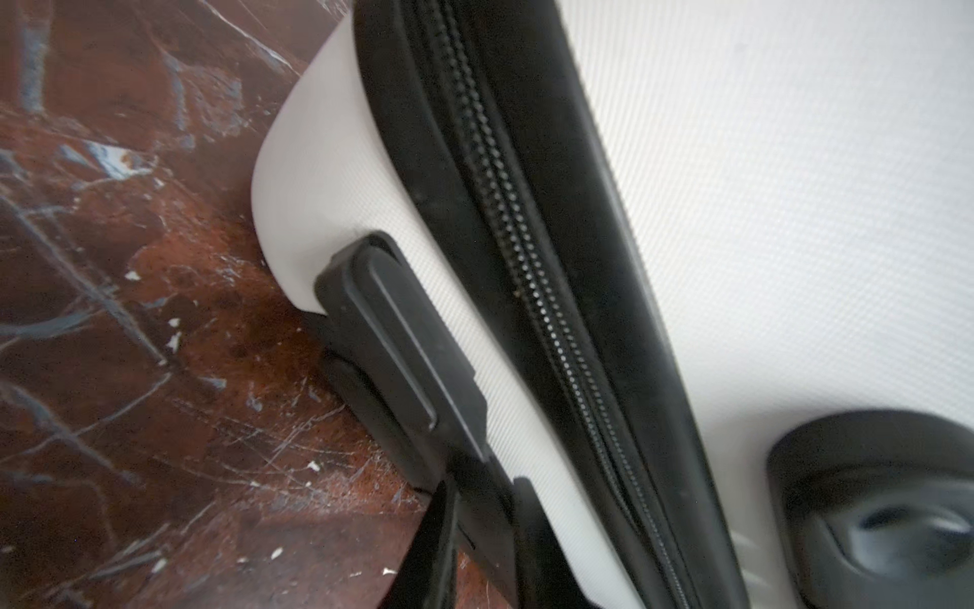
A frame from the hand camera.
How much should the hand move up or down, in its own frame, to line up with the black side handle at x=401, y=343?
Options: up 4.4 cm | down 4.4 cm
up 4.4 cm
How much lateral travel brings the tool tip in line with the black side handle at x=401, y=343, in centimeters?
left 1.9 cm
